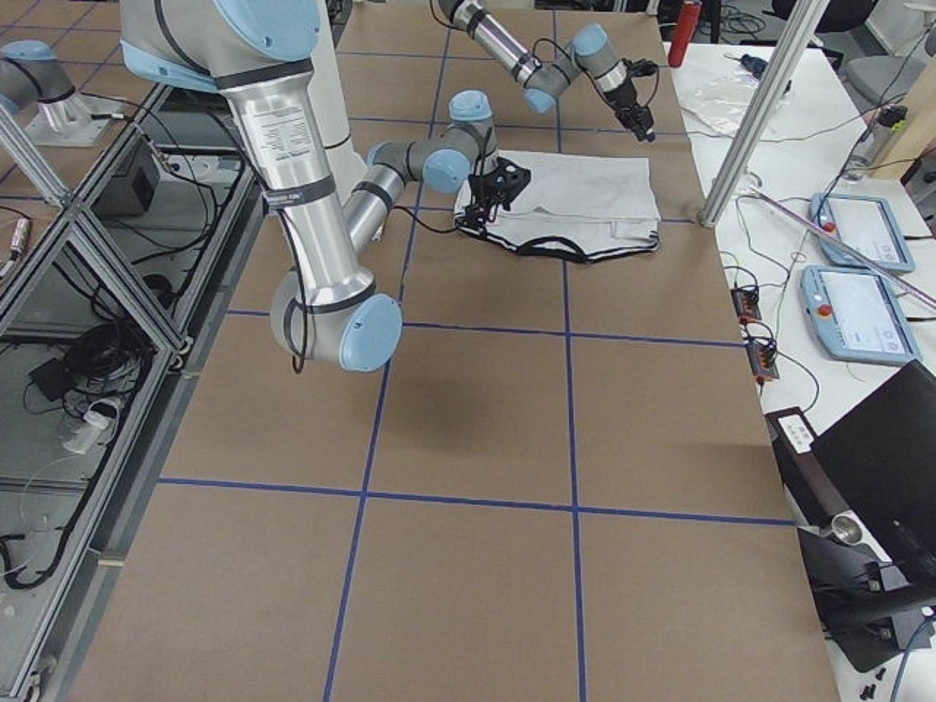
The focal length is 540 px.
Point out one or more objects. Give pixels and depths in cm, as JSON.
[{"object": "red cylinder bottle", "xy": [688, 21], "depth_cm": 197.0}, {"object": "black laptop", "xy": [881, 457], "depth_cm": 86.7}, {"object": "aluminium frame post", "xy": [803, 24], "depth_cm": 101.4}, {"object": "steel cup", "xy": [847, 527], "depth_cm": 105.5}, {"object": "clear plastic sheet", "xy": [723, 98], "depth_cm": 197.0}]
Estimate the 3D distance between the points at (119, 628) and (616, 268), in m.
1.244
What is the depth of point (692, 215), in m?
1.453
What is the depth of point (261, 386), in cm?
115.5
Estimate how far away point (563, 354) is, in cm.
120.3
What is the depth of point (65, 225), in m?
1.528
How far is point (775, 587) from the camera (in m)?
0.928
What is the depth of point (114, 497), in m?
1.826
